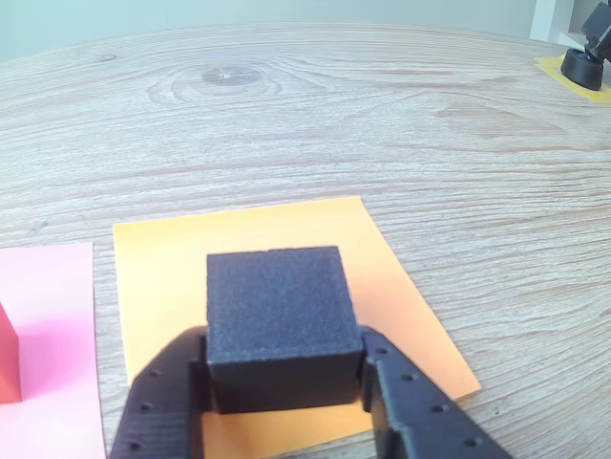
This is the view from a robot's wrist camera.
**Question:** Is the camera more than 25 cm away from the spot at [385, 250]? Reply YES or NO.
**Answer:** NO

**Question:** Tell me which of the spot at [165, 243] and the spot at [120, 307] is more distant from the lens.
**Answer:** the spot at [165, 243]

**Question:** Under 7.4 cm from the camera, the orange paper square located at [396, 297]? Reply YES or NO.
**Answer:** NO

